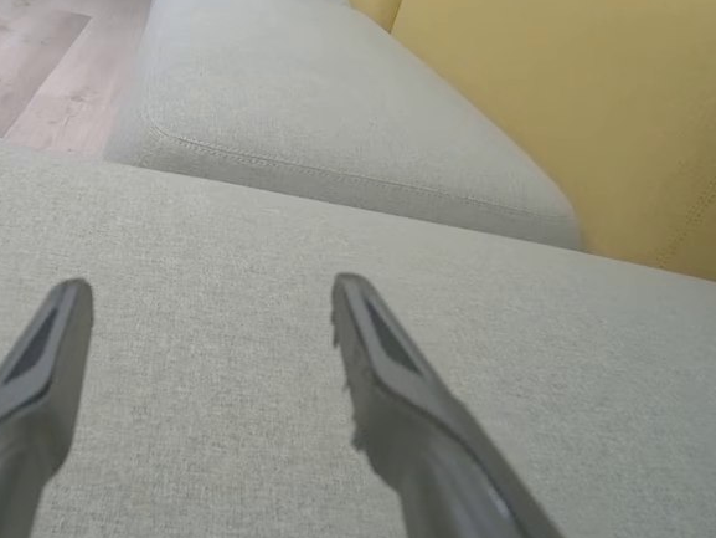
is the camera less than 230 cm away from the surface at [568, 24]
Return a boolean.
True

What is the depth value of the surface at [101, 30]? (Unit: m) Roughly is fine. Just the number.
2.00

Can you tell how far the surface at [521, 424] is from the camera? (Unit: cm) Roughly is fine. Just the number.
32

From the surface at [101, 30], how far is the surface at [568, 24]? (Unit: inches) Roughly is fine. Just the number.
66

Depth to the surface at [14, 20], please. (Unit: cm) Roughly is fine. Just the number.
181

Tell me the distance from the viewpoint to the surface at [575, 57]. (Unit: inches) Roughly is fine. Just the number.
37

